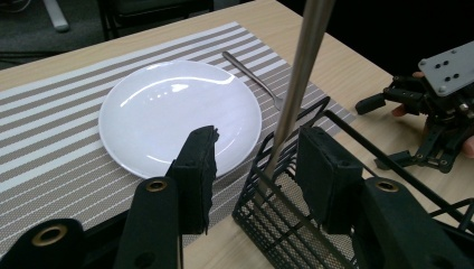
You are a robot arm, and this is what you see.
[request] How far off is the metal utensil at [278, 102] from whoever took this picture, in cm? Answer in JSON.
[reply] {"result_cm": 36}
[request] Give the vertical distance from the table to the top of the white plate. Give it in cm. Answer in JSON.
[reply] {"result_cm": 2}
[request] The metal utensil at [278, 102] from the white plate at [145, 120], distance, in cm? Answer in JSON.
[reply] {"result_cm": 19}
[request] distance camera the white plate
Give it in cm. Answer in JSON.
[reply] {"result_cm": 31}
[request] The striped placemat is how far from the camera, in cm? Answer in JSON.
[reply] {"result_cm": 27}
